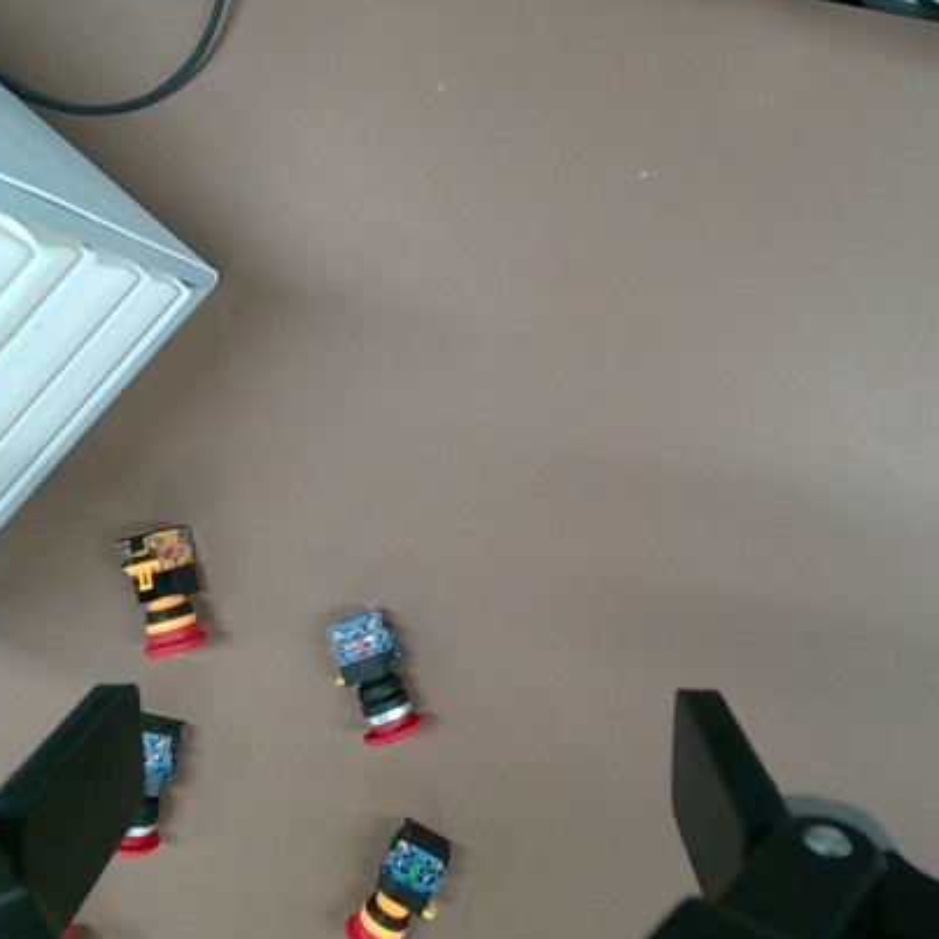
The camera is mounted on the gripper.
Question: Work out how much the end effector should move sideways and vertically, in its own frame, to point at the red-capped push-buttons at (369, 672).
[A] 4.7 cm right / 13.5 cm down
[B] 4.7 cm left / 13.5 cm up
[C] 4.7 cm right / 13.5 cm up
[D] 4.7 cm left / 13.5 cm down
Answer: [D]

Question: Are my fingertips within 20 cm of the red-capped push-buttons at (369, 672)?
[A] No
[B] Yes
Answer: [A]

